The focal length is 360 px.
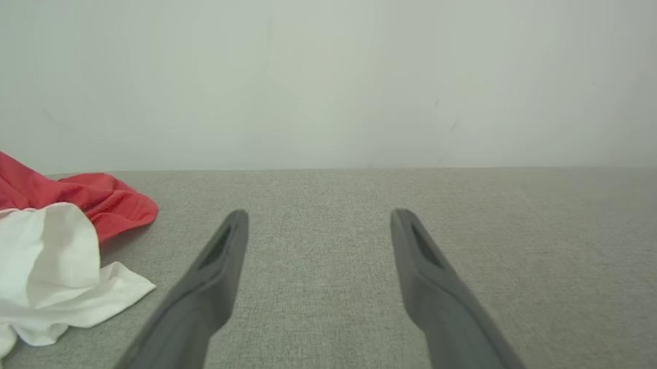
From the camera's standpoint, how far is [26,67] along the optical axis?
18.12 inches

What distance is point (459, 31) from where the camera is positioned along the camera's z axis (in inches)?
19.30

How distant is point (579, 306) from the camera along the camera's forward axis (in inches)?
8.16

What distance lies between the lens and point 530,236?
269 millimetres

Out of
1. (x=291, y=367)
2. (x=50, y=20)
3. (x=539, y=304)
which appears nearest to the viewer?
(x=291, y=367)

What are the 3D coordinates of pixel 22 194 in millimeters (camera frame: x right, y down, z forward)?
(-203, 6, 221)

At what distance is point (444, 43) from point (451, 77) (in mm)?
48

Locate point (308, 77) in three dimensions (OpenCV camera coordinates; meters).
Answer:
(-0.028, -0.147, 0.498)

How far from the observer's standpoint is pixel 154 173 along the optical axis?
1.233 feet

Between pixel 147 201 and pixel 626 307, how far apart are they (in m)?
0.346

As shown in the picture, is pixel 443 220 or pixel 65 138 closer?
pixel 443 220

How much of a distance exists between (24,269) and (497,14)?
1.836 ft

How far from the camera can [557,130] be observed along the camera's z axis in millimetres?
559

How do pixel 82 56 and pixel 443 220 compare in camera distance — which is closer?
pixel 443 220

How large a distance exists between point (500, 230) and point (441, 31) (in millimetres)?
321

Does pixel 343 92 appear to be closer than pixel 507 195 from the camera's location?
No

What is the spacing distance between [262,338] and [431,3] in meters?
0.462

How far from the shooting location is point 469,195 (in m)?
0.332

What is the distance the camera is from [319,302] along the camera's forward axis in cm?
20.3

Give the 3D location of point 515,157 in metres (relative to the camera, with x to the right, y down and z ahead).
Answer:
(0.295, -0.043, 0.572)

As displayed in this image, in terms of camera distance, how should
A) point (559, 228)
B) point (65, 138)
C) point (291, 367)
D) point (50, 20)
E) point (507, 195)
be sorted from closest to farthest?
point (291, 367) → point (559, 228) → point (507, 195) → point (50, 20) → point (65, 138)

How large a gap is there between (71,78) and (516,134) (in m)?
0.649

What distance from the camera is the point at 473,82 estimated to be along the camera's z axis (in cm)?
51.9
